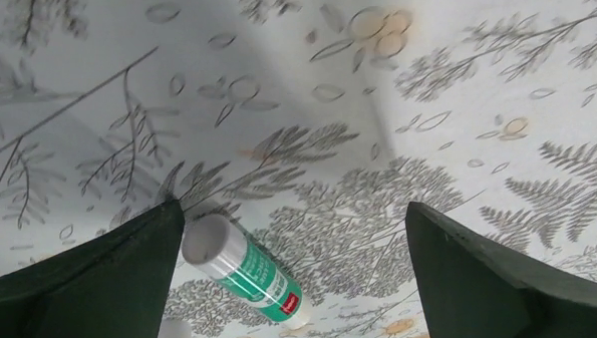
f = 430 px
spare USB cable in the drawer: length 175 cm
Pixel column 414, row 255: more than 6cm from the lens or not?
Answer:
yes
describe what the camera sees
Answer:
A green and white glue stick lies on a pale surface printed with leaves and ferns, with dark gripper fingers at the lower left and right.
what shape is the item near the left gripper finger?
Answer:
cylindrical
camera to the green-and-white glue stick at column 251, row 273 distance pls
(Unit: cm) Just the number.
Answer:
16.0
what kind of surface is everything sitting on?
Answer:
a pale surface with a botanical print
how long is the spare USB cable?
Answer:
The spare USB cable is 175 cm long.
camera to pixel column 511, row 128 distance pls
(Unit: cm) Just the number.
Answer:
14.8
